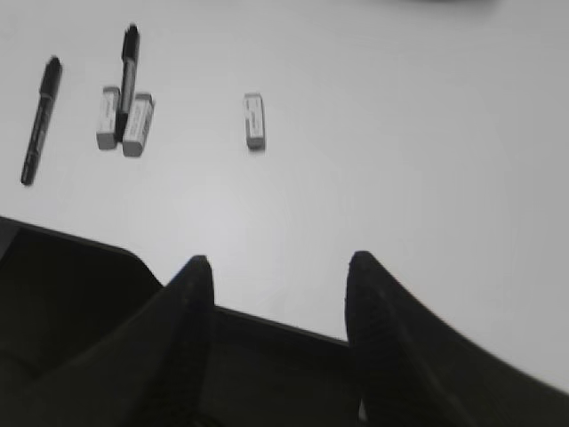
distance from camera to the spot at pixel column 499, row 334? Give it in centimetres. The depth is 30.5 centimetres.
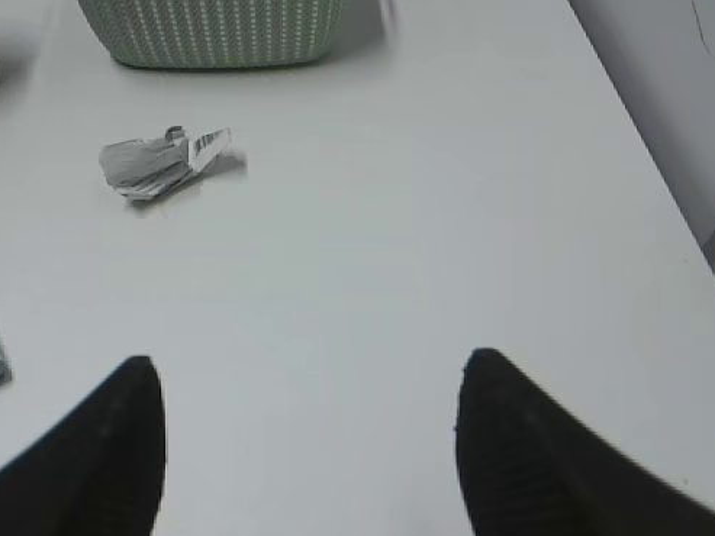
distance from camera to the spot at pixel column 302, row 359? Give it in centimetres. The depth is 36.5 centimetres.
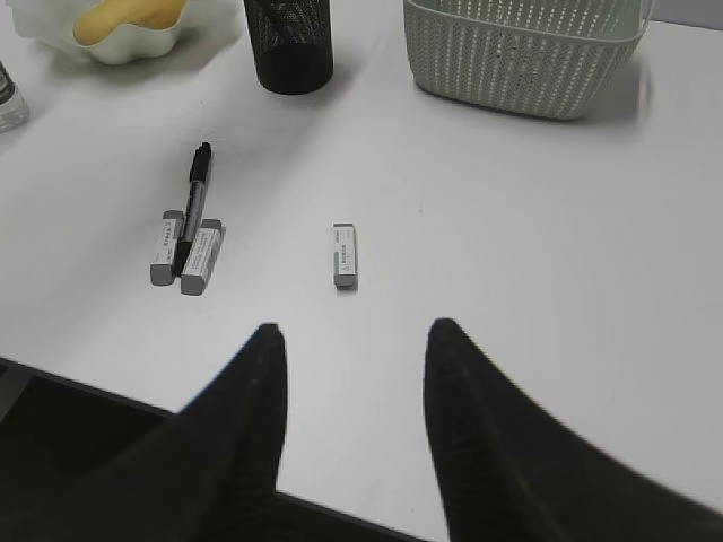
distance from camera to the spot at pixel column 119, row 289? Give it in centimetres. The depth is 38.3 centimetres.
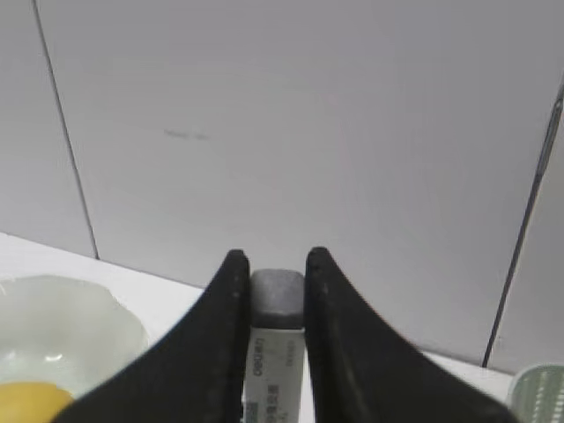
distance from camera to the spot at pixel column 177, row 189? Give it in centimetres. The depth is 48.3 centimetres.
